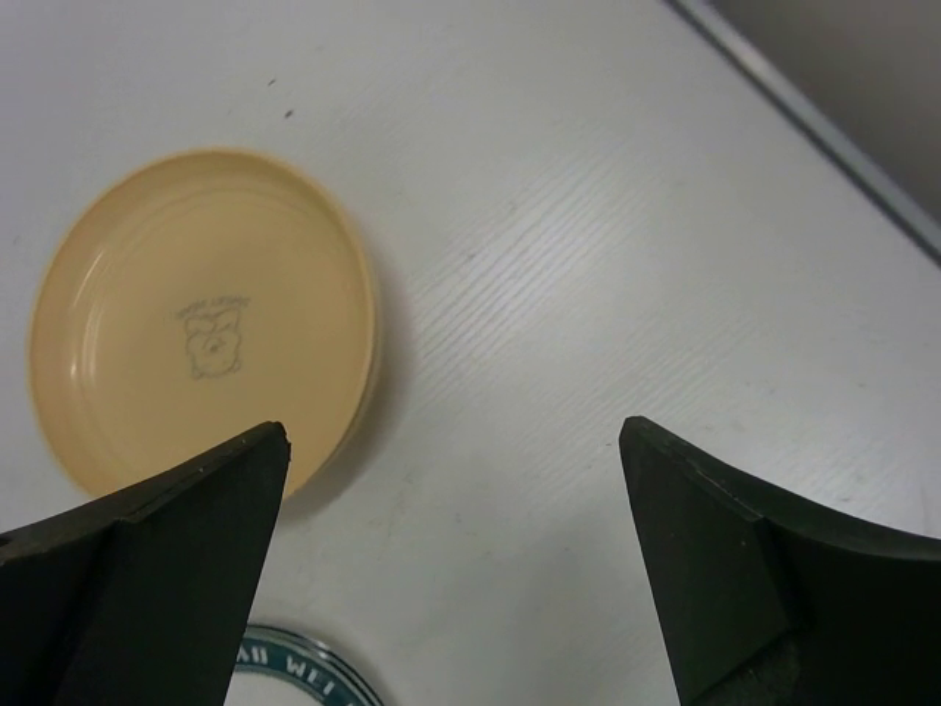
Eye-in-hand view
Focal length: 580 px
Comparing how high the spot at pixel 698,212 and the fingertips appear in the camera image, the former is higher.
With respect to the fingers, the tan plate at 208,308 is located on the left.
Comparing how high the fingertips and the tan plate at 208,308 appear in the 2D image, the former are lower.
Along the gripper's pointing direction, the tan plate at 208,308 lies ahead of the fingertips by 14 cm.
